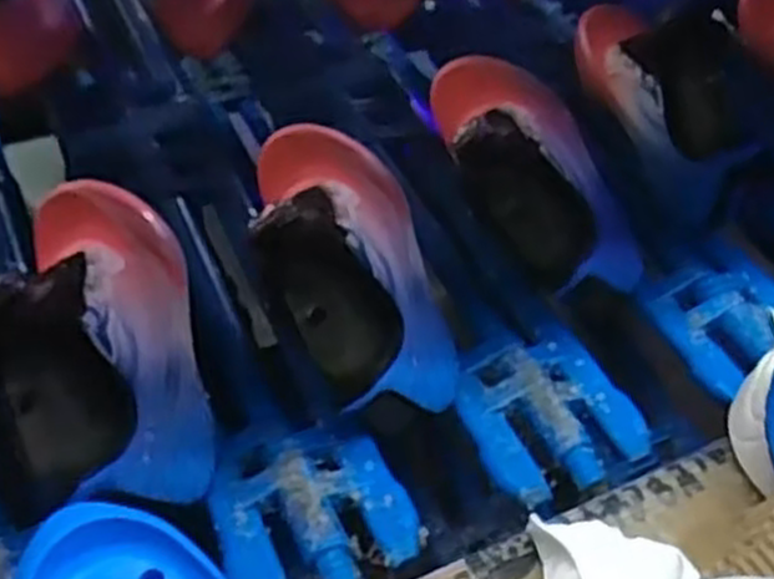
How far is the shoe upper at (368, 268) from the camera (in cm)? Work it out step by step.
Endpoints: (294, 123), (384, 392)
True size ≈ 16.6 cm
Apparent size = √((384 − 294)² + (392 − 123)²) = 284 px
Focal length ≈ 970 px
Distance = focal length × true size ÷ apparent size = 970 × 16.6 ÷ 284 = 56.7 cm
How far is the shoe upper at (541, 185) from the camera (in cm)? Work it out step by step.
Endpoints: (458, 57), (577, 284)
True size ≈ 16.8 cm
Apparent size = √((577 − 458)² + (284 − 57)²) = 256 px
Distance = focal length × true size ÷ apparent size = 970 × 16.8 ÷ 256 = 63.7 cm
